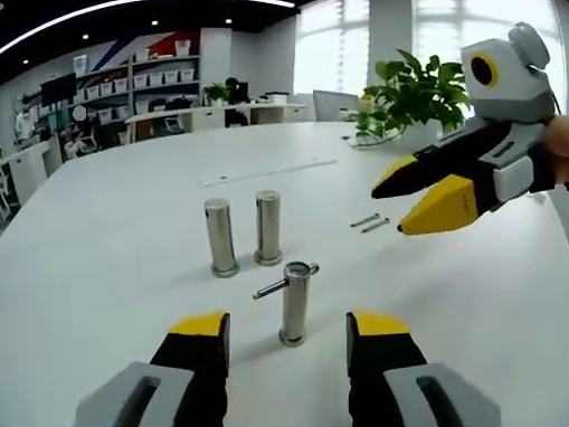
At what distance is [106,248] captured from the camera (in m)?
0.21

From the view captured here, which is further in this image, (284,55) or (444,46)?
(284,55)

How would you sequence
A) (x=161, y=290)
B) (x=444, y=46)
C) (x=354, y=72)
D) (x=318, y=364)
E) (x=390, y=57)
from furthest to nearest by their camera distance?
(x=354, y=72)
(x=390, y=57)
(x=444, y=46)
(x=161, y=290)
(x=318, y=364)

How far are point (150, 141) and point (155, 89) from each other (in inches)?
171.18

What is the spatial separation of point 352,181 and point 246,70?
555.5 cm

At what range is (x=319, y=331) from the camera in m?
0.15

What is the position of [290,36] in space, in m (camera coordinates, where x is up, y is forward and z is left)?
(3.466, 3.699, -0.117)

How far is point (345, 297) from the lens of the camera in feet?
0.59

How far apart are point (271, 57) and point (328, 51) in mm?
1815

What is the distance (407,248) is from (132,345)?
0.28 meters

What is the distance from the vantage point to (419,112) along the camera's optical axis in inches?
23.41

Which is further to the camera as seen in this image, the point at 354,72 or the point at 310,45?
the point at 310,45

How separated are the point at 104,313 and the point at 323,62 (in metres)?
4.12

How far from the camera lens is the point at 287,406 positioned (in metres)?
0.10

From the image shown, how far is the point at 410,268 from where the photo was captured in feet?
0.68

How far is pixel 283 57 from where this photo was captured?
4055 mm

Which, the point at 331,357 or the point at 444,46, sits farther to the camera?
the point at 444,46

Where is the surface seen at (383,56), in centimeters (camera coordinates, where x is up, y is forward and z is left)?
(191.5, 224.6, -122.2)

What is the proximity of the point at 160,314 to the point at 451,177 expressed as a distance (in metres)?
0.22

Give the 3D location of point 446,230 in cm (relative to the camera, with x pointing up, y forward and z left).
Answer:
(-1.0, 11.6, -9.5)

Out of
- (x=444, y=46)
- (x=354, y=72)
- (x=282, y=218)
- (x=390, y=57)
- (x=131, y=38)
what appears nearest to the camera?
(x=282, y=218)

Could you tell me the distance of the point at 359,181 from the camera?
0.41 meters

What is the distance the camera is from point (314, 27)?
3.19 meters
